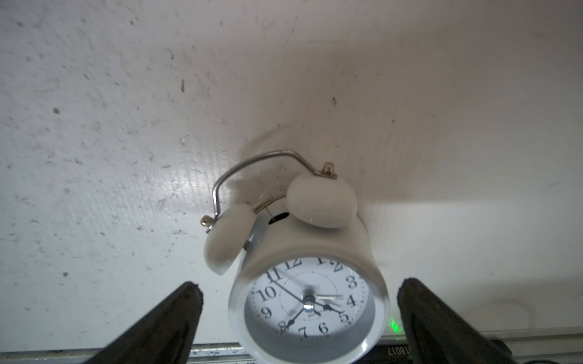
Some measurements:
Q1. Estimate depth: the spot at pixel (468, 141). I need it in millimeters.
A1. 131 mm

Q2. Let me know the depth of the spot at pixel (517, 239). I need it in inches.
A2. 6.4 in

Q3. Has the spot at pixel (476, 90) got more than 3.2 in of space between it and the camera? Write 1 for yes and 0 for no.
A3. 1

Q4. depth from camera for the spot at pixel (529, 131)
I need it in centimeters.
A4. 13.1 cm

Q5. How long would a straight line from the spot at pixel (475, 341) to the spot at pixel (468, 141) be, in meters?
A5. 0.111 m

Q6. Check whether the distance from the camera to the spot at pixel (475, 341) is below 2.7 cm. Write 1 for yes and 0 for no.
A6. 0

